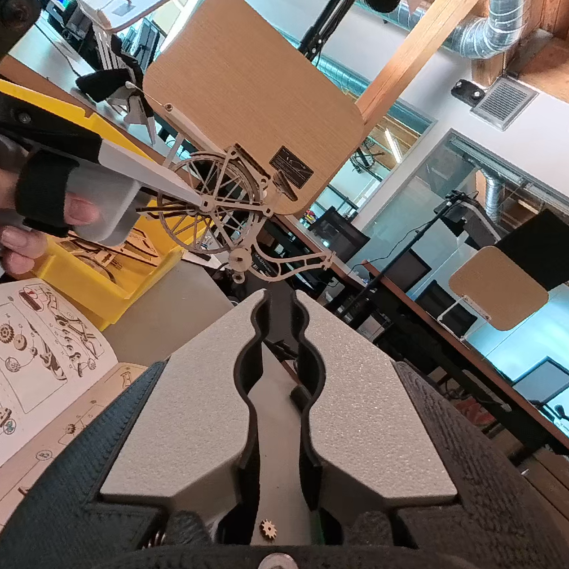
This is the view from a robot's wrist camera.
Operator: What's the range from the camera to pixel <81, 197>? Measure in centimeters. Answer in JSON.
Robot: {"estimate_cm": 22.2}
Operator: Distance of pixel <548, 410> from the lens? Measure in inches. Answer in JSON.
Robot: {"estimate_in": 76.7}
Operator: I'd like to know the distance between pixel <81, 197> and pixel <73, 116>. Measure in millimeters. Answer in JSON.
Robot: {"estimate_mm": 318}
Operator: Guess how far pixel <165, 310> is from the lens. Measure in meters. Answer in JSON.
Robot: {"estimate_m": 0.425}
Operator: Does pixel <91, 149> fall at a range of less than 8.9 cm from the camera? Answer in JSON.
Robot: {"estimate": false}
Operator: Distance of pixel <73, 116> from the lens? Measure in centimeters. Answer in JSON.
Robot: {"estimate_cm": 46.7}
